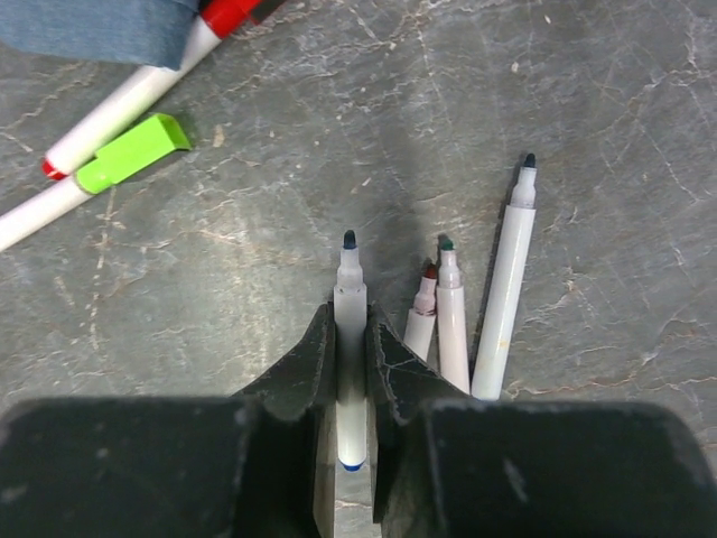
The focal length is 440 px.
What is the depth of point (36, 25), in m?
0.11
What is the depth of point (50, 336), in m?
0.16
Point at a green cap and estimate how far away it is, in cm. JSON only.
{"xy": [150, 140], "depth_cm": 13.0}
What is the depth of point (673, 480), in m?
0.03
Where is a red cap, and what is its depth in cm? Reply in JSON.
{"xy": [48, 168], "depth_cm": 13.8}
